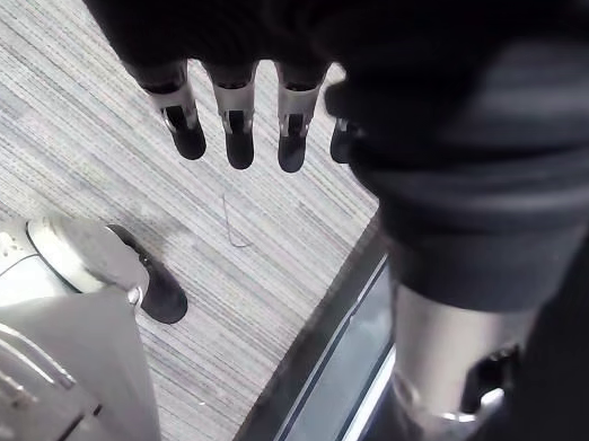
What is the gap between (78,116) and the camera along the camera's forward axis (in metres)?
0.55

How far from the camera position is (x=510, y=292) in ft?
0.24

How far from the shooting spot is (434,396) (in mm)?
90

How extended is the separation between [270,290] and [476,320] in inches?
22.28

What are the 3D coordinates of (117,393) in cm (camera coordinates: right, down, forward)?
(-7.4, 7.2, 13.6)

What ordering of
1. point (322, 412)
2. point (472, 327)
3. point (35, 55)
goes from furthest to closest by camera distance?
point (35, 55)
point (322, 412)
point (472, 327)

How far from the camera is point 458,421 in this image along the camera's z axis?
0.09 metres

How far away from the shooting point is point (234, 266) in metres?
0.61

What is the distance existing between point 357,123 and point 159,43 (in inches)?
1.99

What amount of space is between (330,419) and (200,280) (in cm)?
30.1

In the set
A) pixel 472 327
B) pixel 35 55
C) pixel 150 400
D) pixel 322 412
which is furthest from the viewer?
pixel 35 55

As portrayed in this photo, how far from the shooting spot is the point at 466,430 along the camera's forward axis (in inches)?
3.69

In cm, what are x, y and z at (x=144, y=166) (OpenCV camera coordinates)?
(-25.2, -9.1, 57.6)

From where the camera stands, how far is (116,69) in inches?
22.86

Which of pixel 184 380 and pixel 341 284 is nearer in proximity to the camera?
pixel 184 380

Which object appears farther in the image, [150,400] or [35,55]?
[35,55]

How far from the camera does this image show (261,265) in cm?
62.8

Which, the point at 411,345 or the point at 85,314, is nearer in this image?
the point at 411,345

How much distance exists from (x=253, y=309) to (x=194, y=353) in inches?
4.87

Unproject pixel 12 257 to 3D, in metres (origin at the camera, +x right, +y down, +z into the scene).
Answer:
(-0.176, 0.023, 0.207)

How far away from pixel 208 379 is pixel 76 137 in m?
0.45

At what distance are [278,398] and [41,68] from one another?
0.64 meters

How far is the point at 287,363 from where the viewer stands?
612mm
